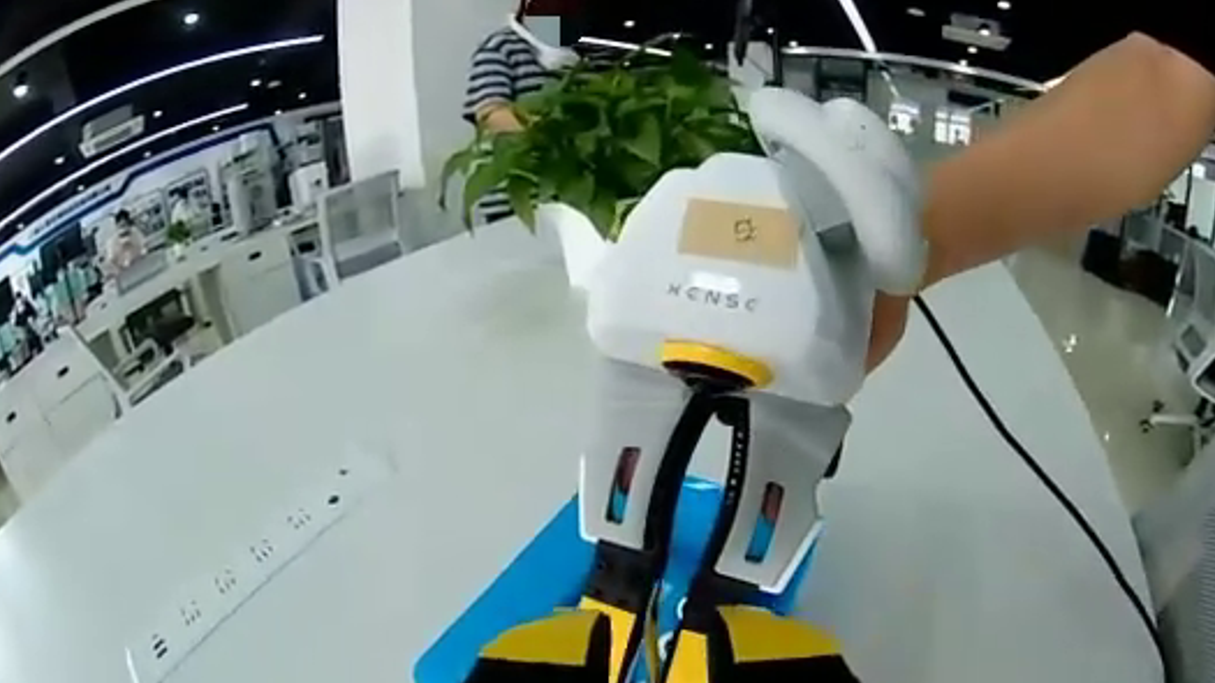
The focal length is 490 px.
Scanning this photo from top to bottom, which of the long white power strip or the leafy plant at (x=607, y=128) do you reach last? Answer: The long white power strip
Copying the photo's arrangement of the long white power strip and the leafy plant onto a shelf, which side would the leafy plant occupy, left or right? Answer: Right
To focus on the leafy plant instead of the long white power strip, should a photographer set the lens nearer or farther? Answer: Farther
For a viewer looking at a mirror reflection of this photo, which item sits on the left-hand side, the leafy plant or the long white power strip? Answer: The leafy plant
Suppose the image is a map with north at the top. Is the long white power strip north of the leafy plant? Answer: No
